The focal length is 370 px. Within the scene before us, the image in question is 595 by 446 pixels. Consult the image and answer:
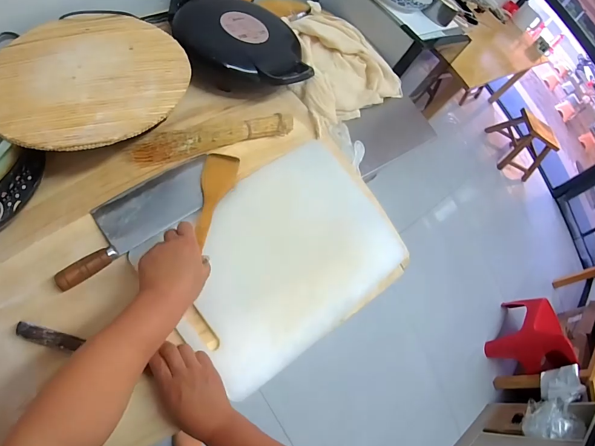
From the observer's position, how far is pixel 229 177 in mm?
633

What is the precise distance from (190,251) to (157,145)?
9.63 inches

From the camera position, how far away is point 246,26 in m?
0.702

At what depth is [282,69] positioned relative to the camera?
2.306 ft

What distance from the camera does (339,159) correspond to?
2.485 ft

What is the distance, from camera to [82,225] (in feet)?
1.704

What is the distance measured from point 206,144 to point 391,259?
398mm

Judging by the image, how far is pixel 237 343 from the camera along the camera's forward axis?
1.772 feet

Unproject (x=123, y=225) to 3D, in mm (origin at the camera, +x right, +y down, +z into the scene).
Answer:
(-270, -1, 538)

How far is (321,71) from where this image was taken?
83.3 cm

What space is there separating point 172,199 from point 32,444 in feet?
1.459

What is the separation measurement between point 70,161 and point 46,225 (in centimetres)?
12.7

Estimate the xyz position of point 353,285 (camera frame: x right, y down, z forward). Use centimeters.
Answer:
(10.0, 10.3, 63.7)

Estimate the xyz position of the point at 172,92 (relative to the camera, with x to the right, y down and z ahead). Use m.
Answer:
(-0.182, -0.213, 0.541)

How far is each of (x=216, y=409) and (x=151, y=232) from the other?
0.944ft

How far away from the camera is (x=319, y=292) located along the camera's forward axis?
60.4 centimetres

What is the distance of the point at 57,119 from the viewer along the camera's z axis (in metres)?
0.447

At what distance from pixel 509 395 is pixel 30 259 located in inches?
83.08
